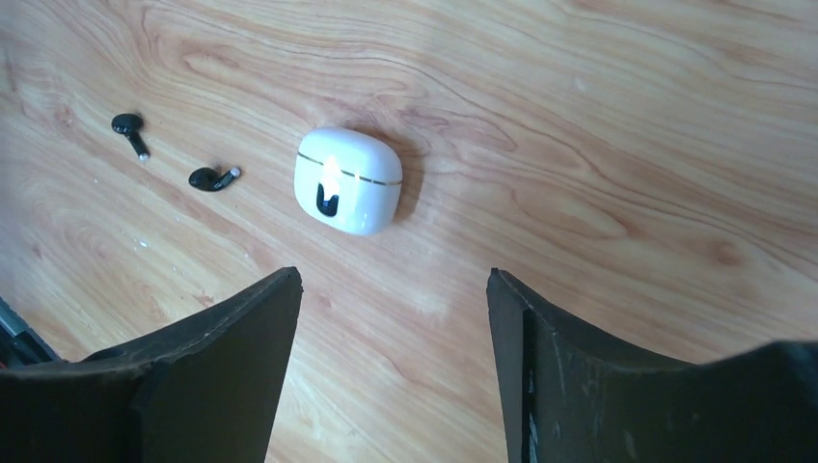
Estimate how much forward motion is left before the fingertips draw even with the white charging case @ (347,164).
5.3 centimetres
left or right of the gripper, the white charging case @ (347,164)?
left
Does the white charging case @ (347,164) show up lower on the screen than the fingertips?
no
